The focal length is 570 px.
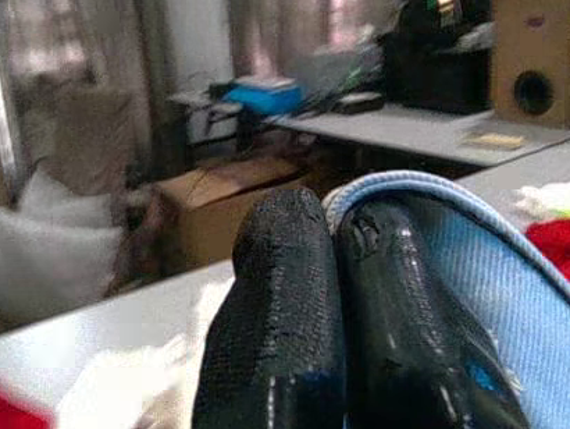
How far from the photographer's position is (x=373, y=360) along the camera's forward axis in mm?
62

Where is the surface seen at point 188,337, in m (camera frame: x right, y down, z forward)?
(-0.101, 0.128, 0.599)

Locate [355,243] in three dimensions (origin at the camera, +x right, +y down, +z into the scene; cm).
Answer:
(1.0, 0.4, 8.2)

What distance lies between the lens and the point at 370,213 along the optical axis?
0.294ft

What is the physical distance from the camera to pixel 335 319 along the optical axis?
6.7 centimetres

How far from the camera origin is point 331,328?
0.065m

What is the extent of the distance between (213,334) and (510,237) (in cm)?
6.2

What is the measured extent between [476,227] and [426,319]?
45 mm

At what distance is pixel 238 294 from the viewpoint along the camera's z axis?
72 millimetres

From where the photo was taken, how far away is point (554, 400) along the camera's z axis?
4.24 inches

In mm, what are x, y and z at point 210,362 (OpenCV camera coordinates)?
(-9, 17, 66)

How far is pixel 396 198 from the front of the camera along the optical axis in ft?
0.326

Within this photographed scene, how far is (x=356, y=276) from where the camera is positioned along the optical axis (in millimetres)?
75

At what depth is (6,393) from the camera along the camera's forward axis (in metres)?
0.526

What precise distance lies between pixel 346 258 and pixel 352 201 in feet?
0.060
